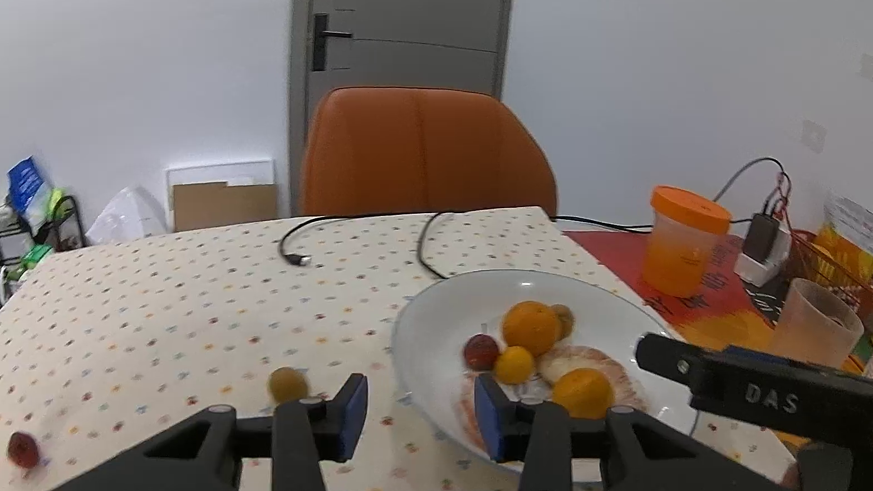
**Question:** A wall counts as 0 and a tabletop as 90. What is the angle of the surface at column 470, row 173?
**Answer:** 18 degrees

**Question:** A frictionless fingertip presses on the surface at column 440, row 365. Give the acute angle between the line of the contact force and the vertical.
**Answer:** 35 degrees

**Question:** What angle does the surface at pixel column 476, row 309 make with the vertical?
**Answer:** 47 degrees

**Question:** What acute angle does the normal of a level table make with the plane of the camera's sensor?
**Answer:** 25 degrees

